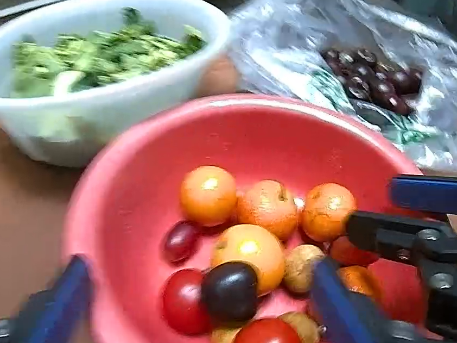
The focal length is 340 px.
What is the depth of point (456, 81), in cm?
24.5
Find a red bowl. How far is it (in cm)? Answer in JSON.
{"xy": [124, 205], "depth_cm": 17.4}
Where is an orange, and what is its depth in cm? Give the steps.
Position in the image: (251, 244)
Opposite edges: (219, 237), (283, 273)
Size in pixels = √((283 - 219)² + (273 - 237)²) = 73 px
Real size ≈ 3.8 cm
Distance from the camera = focal length · real size / size in pixels = 340 · 3.8 / 73 = 17.7 cm
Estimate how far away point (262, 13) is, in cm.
26.5
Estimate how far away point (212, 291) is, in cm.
14.2
